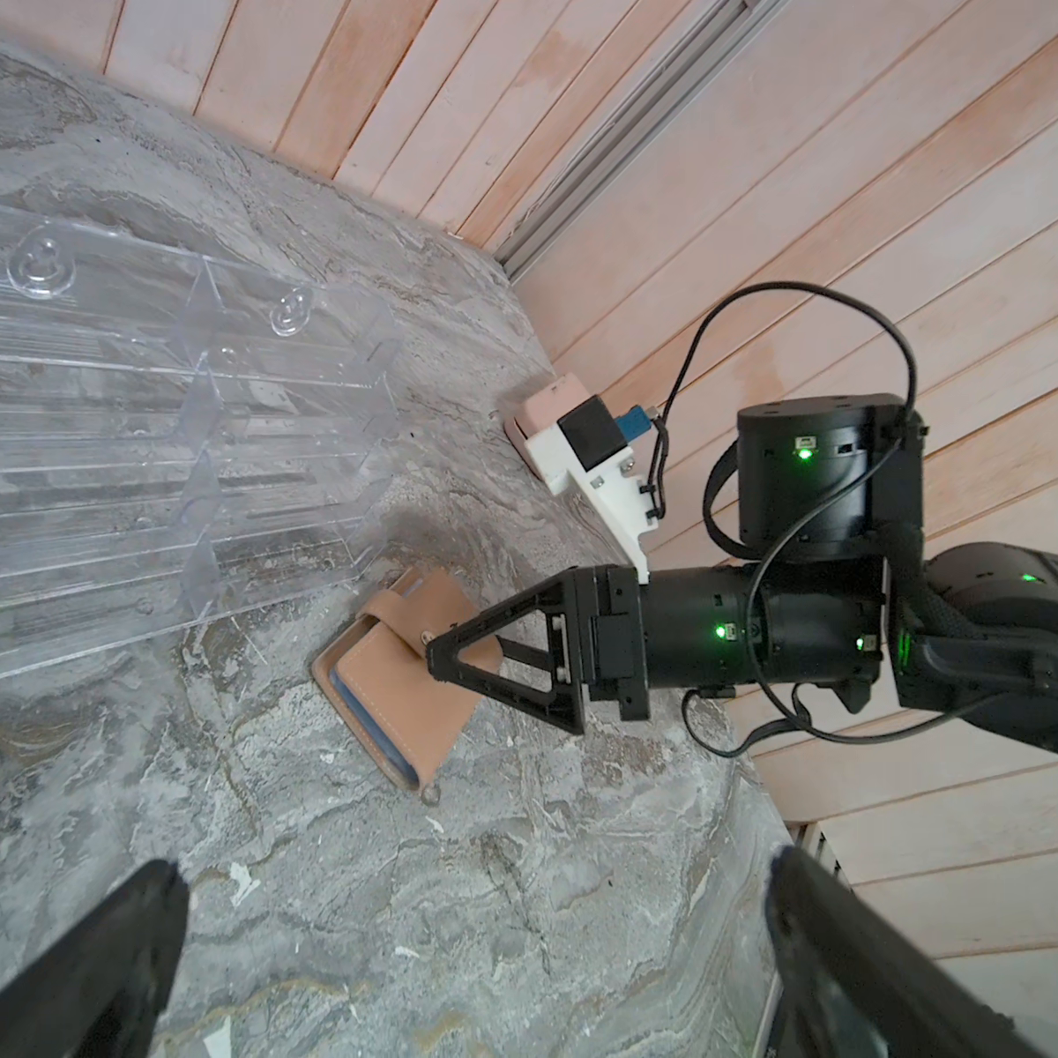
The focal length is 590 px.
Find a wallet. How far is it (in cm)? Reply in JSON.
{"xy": [403, 714], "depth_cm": 29.7}
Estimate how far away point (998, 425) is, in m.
0.533
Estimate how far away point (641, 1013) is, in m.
0.343
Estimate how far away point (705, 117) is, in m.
0.633
